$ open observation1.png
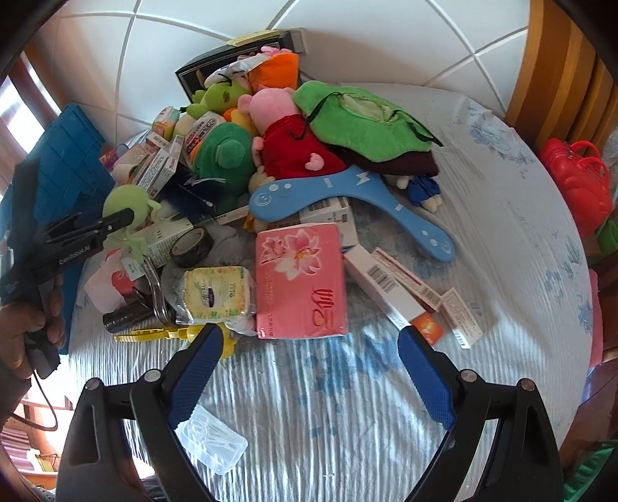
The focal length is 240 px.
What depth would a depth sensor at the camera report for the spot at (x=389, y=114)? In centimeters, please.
It's roughly 30.1 cm from the lens.

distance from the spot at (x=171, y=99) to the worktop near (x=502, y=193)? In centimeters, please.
92.7 cm or so.

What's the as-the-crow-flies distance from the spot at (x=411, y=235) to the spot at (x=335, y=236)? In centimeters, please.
Roughly 10.3 cm in a straight line.

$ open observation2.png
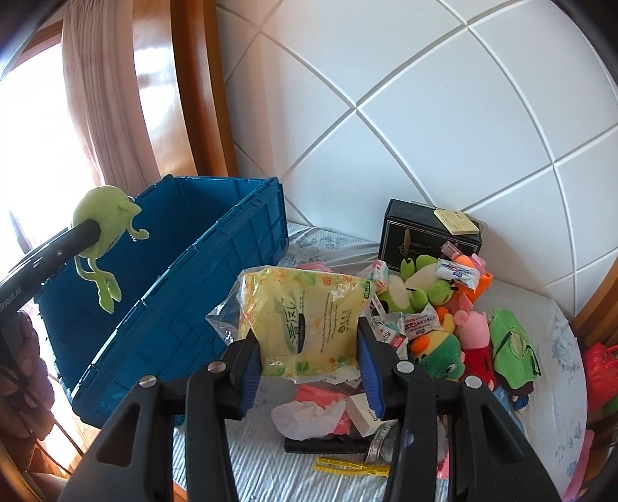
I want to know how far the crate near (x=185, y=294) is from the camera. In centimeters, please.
The camera is 31.0 cm from the crate near (x=185, y=294).

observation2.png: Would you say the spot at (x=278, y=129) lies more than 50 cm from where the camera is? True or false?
true

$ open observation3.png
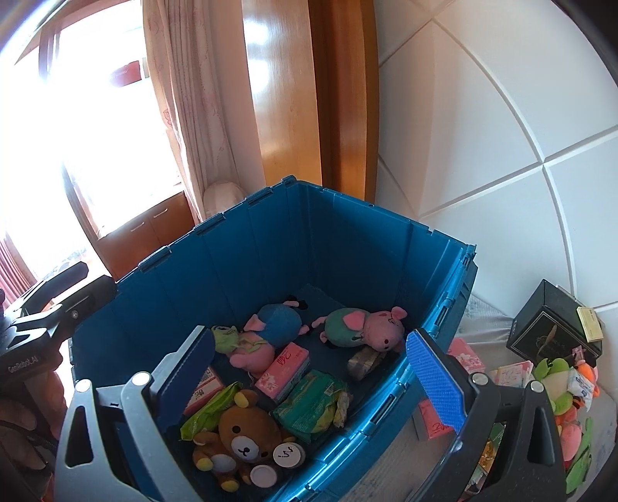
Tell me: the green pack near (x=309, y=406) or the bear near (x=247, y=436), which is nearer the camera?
Going with the bear.

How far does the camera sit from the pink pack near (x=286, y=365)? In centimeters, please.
The depth is 41.0 cm.

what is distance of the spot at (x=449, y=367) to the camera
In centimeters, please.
Somewhere near 7.5 cm.

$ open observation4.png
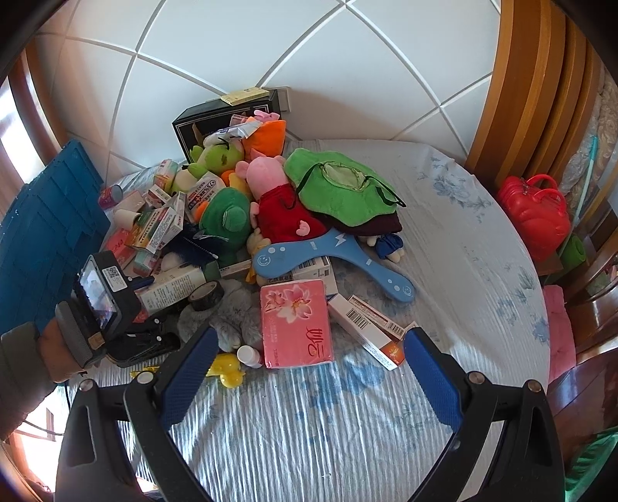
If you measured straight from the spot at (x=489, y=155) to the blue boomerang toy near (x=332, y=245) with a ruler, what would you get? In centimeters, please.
66.1 cm

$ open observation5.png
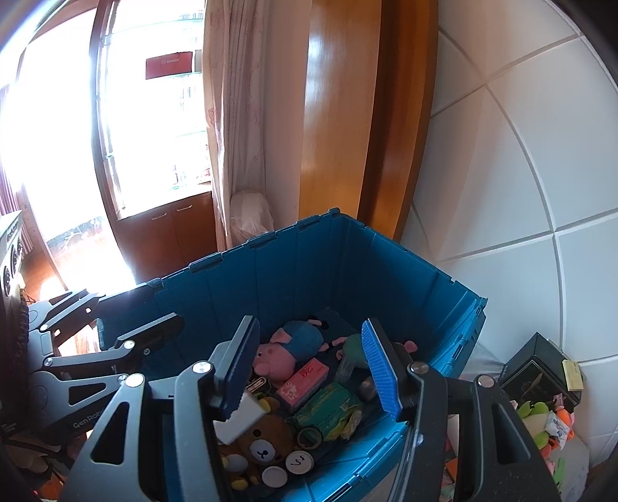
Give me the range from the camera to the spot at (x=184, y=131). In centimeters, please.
Depth: 116.4 cm.

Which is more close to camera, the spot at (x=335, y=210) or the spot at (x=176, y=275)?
The spot at (x=176, y=275), I think.

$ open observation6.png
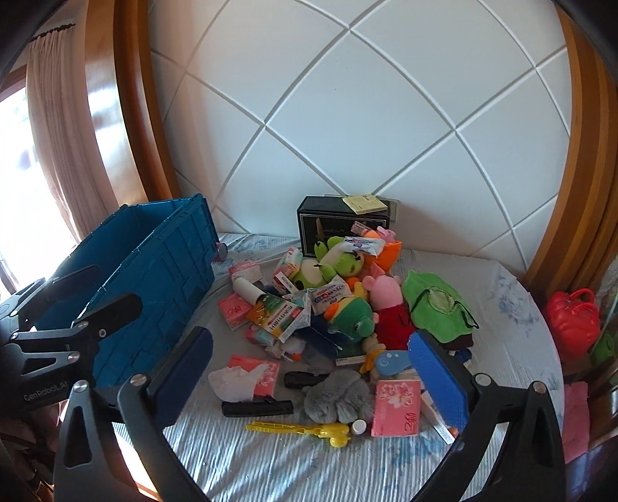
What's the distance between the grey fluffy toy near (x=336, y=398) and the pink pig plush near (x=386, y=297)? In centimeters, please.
roughly 24.4 cm

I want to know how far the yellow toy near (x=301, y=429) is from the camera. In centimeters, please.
Its depth is about 37.1 cm.

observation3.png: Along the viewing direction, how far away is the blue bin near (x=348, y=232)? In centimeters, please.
About 47.5 cm.

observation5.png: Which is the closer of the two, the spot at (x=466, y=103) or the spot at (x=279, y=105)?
The spot at (x=466, y=103) is closer.

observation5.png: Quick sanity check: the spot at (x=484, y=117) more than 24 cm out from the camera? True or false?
true

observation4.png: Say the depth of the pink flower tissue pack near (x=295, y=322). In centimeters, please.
Its depth is about 30.4 cm.

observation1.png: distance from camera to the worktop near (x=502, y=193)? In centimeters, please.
It's about 29.8 cm away.

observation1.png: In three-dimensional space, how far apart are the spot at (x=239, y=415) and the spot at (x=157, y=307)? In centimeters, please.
roughly 17.4 cm

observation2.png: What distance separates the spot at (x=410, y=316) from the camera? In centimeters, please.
Looks like 46.0 cm.

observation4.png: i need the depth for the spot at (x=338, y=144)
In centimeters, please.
64.5 cm or so.

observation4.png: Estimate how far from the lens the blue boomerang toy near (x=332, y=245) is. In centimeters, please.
It's about 37.9 cm away.

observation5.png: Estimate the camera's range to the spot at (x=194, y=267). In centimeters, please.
I'd estimate 37.1 cm.

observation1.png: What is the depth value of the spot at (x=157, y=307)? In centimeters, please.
26.4 cm.

